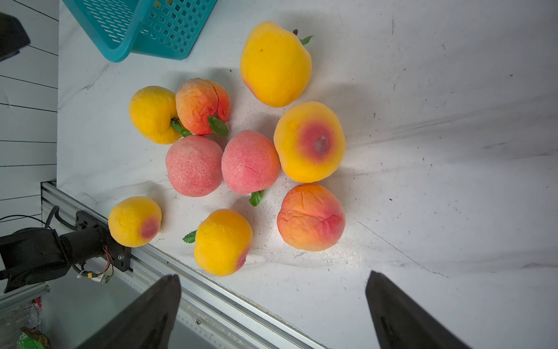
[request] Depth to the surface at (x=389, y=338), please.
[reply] 83 millimetres
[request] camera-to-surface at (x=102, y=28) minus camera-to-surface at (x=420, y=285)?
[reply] 38 millimetres
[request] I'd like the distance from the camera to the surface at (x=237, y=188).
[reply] 226 millimetres
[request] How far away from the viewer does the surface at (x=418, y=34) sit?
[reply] 198 millimetres
